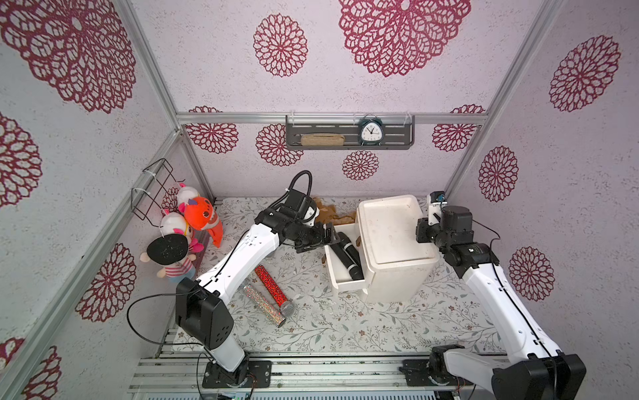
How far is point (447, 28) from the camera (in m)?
0.75
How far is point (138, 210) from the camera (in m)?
0.72
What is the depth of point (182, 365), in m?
0.79
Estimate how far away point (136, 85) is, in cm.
76.3
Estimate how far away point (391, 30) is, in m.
0.75
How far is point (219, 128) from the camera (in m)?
0.99
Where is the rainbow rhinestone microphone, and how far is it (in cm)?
(266, 307), 85.6 cm
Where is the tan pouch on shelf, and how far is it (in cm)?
(306, 139), 90.4 cm
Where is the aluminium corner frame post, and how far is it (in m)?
(547, 10), 0.701 m
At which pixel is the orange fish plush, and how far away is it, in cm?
(200, 212), 90.1 cm
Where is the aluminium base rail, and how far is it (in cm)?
(293, 375), 76.4 cm
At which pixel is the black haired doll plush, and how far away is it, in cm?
(171, 250), 78.3 cm
